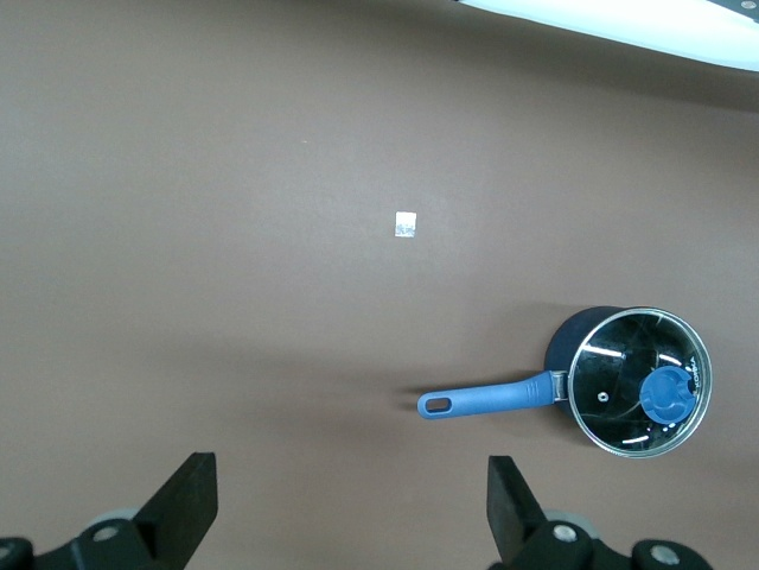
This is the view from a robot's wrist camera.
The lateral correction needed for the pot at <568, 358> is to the right.
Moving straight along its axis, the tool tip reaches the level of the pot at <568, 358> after 35.4 cm.
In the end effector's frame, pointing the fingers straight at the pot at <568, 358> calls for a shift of 22.0 cm right and 4.6 cm down.
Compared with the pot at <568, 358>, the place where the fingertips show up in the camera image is lower.
